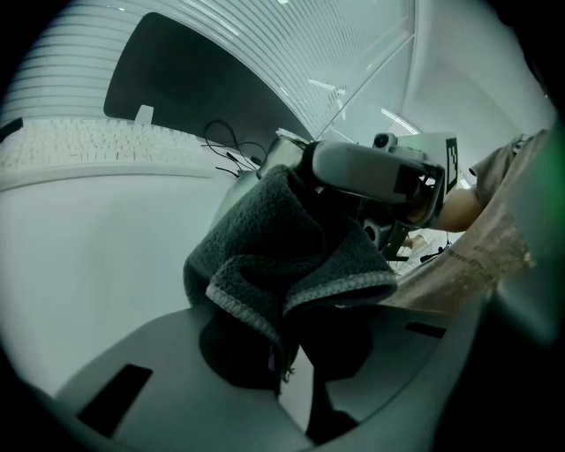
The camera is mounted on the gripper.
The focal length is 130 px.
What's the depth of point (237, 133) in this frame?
38.4 centimeters
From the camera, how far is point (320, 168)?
6.1 centimeters
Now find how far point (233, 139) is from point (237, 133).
2.4 centimeters
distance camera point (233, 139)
39.4 centimeters
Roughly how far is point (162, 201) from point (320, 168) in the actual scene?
18.0 centimeters
